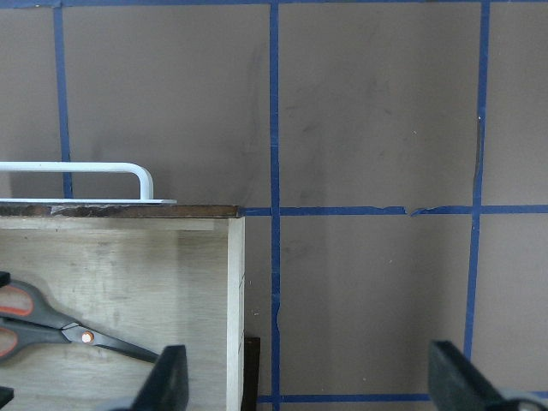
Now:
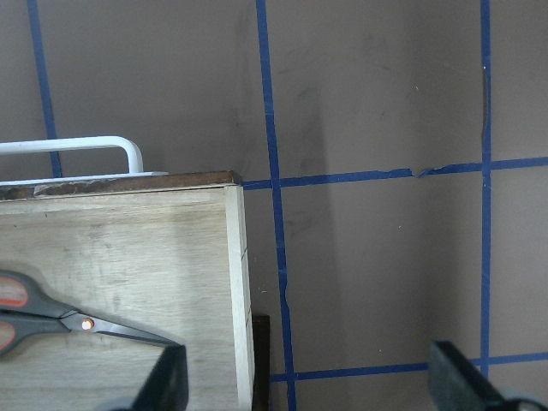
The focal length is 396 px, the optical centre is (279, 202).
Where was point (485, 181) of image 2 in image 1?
[474, 224]
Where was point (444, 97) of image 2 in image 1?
[440, 142]
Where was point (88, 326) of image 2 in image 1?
[88, 339]
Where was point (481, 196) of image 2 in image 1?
[470, 237]
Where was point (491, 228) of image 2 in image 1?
[477, 268]
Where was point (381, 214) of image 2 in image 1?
[374, 248]
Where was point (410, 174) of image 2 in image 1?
[403, 212]
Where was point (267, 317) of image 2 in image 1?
[258, 339]
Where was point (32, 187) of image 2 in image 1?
[49, 206]
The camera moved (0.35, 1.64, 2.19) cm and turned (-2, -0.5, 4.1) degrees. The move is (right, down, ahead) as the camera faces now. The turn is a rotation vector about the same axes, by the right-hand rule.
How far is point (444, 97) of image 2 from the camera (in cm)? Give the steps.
Same point in image 1: (440, 142)
Lens distortion: small
Without the rotation = (440, 142) rotated by (2, 0.5, -4.1) degrees = (440, 116)
Disparity in y = 116 − 97 = 19 px
Pixels from centre = 116 − 202 = -86 px
Depth = (focal length × move down − pixels from centre × move ahead) ÷ disparity = (396 × 1.64 − (-86) × 2.19) ÷ 19 = (649.44 − (-188.34)) ÷ 19 = 837.78 ÷ 19 = 44.1 cm
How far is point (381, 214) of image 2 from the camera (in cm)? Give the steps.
Same point in image 1: (374, 248)
Lens distortion: small
Without the rotation = (374, 248) rotated by (2, 0.5, -4.1) degrees = (380, 227)
Disparity in y = 227 − 214 = 13 px
Pixels from centre = 227 − 202 = 25 px
Depth = (focal length × move down − pixels from centre × move ahead) ÷ disparity = (396 × 1.64 − 25 × 2.19) ÷ 13 = (649.44 − 54.75) ÷ 13 = 594.69 ÷ 13 = 45.7 cm
